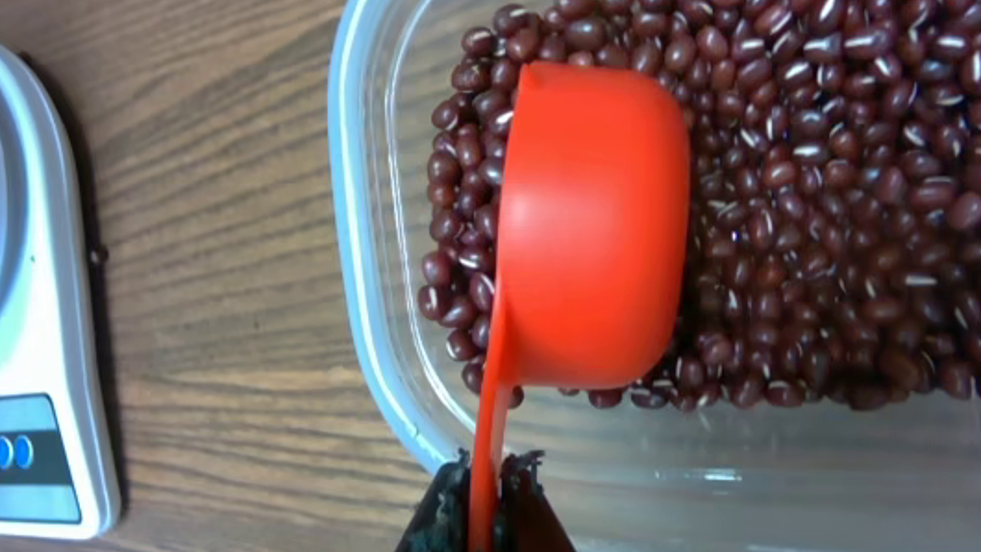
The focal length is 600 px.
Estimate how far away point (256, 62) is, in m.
0.217
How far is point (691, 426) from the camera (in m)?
0.159
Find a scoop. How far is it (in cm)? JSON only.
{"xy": [598, 158], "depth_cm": 9.1}
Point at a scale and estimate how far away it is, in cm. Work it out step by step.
Position in the image: (13, 464)
Opposite edges: (16, 58), (16, 534)
Size in pixels = 534 - 58 = 476 px
Real size ~ 20.2 cm
Depth = focal length * real size / size in pixels = 600 * 20.2 / 476 = 25.5 cm
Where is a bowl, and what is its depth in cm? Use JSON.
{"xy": [939, 482], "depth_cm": 13.8}
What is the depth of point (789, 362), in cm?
11.7
